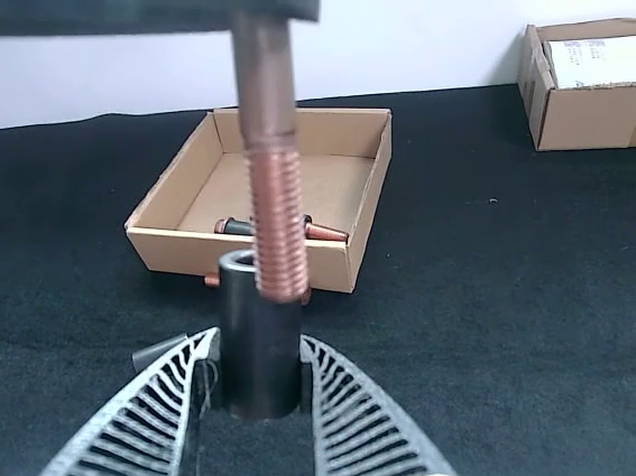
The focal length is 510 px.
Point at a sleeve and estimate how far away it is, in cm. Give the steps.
Position in the image: (258, 363)
Opposite edges: (220, 334), (299, 337)
Apparent size = √((299 - 220)² + (337 - 334)²) = 79 px
Physical size ≈ 1.9 cm
Depth = focal length · physical size / apparent size = 510 · 1.9 / 79 = 12.3 cm
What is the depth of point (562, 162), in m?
0.362
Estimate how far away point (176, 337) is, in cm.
31.8
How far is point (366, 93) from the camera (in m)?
0.486
